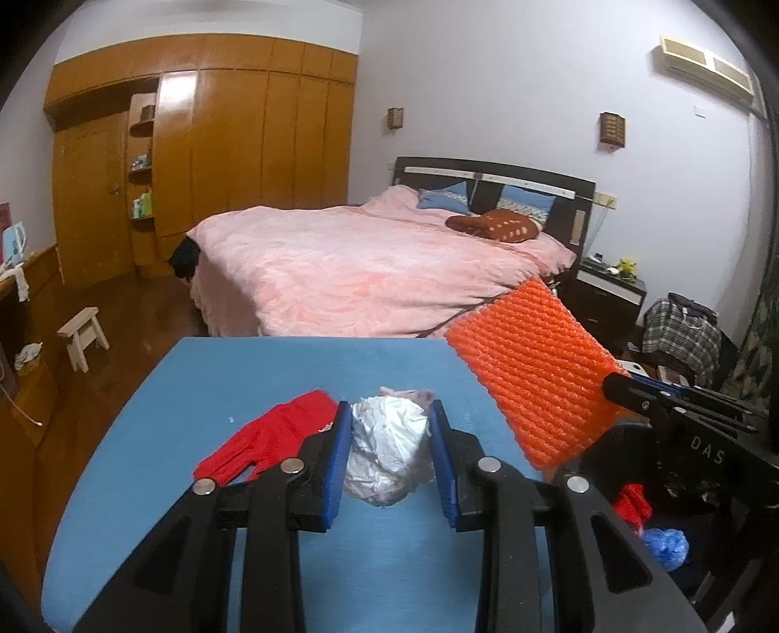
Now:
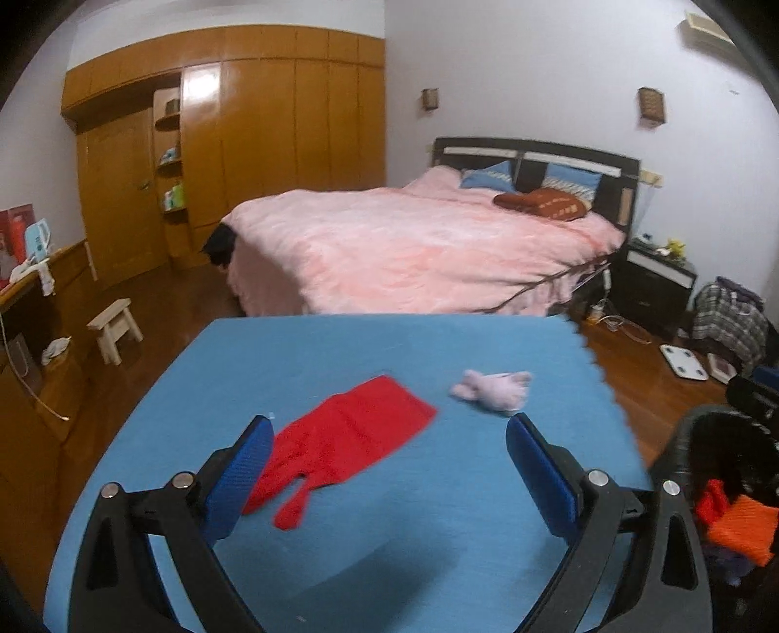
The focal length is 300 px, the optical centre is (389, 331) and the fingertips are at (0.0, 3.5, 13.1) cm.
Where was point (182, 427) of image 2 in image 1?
[160, 430]
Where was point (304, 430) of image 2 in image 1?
[255, 430]
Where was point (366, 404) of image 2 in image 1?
[303, 412]
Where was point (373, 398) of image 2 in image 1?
[308, 408]
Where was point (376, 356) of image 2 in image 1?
[314, 373]
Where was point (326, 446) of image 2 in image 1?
[272, 442]
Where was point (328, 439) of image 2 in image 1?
[273, 437]
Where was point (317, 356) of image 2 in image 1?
[267, 373]
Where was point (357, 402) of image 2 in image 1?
[295, 411]
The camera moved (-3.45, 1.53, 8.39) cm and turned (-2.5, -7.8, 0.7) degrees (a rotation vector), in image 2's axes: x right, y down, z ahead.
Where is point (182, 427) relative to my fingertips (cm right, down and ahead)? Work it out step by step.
In image 1: (160, 430)
Lens distortion: too large to triangulate
Estimated depth ≈ 25.4 cm
Right of the camera ≈ -22.3 cm
Down from the camera ≈ 10.3 cm
Offset = (right, down, depth) − fingertips = (-22.3, 10.3, 25.4) − (0.0, 3.5, 13.1) = (-22.3, 6.8, 12.3) cm
Between the fingers? no
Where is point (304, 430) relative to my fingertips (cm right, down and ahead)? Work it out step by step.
In image 1: (255, 430)
Lens distortion: too large to triangulate
Estimated depth ≈ 24.7 cm
Right of the camera ≈ -7.5 cm
Down from the camera ≈ 8.7 cm
Offset = (right, down, depth) − fingertips = (-7.5, 8.7, 24.7) − (0.0, 3.5, 13.1) = (-7.5, 5.2, 11.6) cm
Between the fingers? no
